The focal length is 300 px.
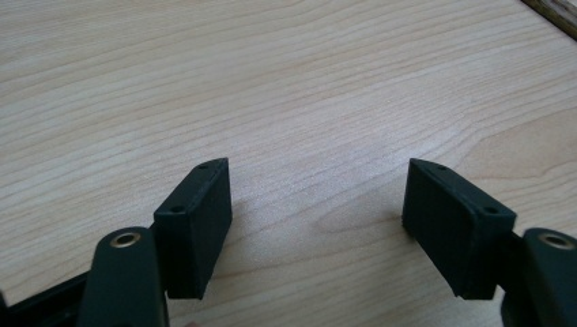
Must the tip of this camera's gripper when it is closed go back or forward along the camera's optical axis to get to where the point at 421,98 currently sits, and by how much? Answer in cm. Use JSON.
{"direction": "forward", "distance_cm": 2.2}

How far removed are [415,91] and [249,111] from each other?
0.254 feet

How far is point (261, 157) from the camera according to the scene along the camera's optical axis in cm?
12.0

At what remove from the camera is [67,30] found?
0.160 m

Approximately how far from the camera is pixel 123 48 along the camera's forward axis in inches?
6.03

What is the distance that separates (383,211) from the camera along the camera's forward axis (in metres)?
0.108

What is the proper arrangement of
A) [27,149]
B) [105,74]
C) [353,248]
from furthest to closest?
[105,74], [27,149], [353,248]

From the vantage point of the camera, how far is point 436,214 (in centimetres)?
7.6

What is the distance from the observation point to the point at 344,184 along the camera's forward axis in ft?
0.373

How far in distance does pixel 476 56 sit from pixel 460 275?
12.7 cm

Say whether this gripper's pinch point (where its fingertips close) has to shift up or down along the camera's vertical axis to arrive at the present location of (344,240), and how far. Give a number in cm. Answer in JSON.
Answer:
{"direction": "down", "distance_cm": 1.9}

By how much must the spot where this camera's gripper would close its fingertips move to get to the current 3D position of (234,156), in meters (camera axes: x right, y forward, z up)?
(-0.032, 0.007, 0.011)

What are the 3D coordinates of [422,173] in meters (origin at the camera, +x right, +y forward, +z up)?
(0.037, 0.082, -0.003)

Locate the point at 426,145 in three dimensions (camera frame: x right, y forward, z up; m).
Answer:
(0.057, 0.123, 0.008)

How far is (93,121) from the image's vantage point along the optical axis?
129 mm

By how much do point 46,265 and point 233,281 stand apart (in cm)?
6.4

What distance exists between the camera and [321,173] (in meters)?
0.116

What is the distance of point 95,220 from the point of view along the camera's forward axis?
0.352 feet

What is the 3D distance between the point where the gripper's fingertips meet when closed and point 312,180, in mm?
2

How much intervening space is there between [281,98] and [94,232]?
0.297ft

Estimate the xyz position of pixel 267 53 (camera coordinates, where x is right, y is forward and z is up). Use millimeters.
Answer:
(-11, 150, 56)

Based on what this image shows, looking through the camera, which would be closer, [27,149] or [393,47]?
[27,149]

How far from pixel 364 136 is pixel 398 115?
0.020 meters

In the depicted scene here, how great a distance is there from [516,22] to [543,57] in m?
0.029

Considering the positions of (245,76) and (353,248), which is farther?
(245,76)

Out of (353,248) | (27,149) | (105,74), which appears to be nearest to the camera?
(353,248)

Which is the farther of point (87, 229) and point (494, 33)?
point (494, 33)
